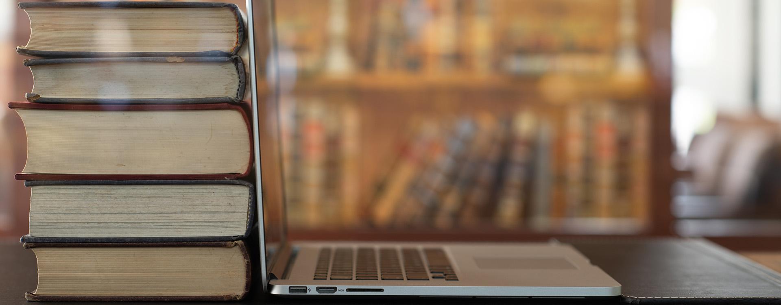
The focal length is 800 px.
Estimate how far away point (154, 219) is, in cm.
51.6
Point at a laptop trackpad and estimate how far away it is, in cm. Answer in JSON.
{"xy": [523, 263], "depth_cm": 59.5}
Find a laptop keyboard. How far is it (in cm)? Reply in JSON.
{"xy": [384, 264], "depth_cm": 57.4}
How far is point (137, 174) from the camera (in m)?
0.515
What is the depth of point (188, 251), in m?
0.515
